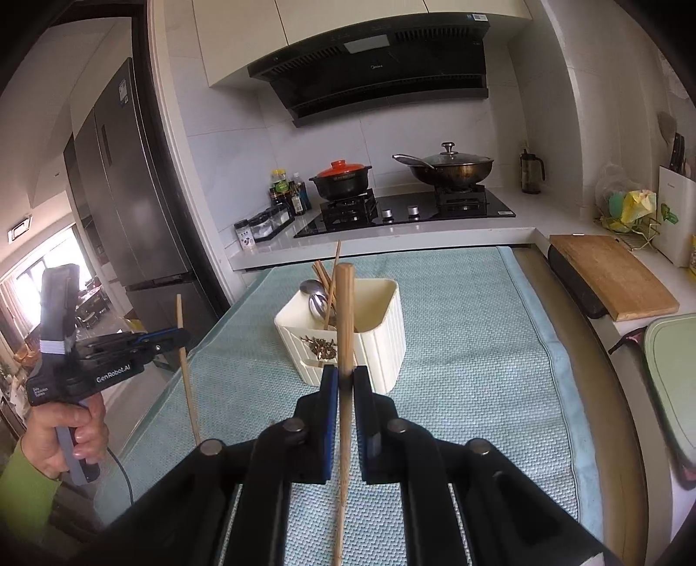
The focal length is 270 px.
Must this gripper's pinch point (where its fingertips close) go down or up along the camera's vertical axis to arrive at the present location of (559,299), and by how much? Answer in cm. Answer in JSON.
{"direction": "up", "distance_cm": 4.0}

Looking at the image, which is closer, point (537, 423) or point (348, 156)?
point (537, 423)

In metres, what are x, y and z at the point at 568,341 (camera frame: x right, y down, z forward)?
(0.385, 0.069, 0.333)

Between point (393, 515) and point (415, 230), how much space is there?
68.8 cm

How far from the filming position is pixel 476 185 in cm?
79.7

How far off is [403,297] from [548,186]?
860mm

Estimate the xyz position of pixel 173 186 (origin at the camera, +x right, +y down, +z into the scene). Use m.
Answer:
(-0.598, -0.401, 0.737)

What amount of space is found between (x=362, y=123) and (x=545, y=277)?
1.019 m

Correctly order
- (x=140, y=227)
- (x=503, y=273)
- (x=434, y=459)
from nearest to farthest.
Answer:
(x=434, y=459)
(x=503, y=273)
(x=140, y=227)

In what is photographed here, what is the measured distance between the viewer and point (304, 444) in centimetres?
7.6

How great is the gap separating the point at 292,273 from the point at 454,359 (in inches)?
22.30

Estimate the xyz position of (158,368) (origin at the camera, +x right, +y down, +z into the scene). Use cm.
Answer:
(-157.9, 57.2, 183.1)

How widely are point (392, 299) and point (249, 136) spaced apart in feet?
3.725

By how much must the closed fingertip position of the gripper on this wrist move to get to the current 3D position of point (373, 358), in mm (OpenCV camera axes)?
(36, 34, 199)

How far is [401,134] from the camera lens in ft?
3.368

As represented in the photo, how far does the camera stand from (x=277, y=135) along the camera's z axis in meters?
1.155

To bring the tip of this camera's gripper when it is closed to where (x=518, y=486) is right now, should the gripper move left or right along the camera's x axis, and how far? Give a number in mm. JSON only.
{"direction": "right", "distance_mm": 46}

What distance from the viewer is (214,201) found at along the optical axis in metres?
0.854

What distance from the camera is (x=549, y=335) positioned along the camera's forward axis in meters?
0.360

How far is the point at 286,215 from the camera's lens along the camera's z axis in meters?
1.139

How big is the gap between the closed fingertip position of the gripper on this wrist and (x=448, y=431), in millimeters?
247

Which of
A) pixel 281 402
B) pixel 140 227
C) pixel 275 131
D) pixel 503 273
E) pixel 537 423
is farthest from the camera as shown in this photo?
pixel 275 131

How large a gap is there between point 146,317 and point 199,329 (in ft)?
1.795

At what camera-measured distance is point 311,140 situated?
1140 mm

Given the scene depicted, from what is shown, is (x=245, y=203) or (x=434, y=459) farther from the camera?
(x=245, y=203)

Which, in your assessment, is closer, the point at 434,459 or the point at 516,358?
the point at 434,459

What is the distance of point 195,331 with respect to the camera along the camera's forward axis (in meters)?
1.189
